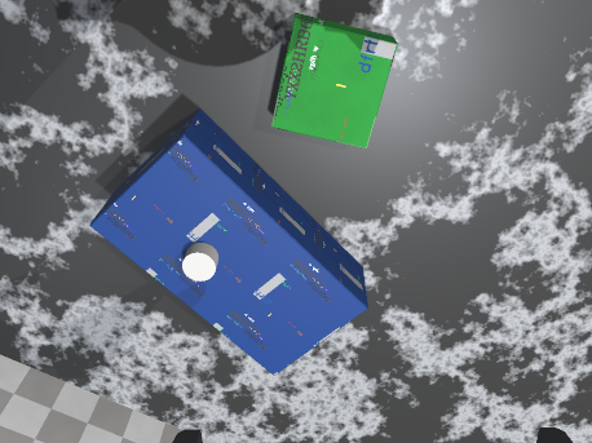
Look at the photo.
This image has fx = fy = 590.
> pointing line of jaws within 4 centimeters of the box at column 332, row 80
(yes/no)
Yes
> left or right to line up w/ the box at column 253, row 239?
Left, that's it.
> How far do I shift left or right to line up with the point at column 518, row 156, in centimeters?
For the point at column 518, row 156: 11.2 centimeters to the right.
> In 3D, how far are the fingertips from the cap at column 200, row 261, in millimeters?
My estimate: 209 millimeters.
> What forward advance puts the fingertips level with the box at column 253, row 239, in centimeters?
About 19.4 centimeters.
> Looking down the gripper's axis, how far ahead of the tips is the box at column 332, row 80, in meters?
Looks like 0.222 meters.
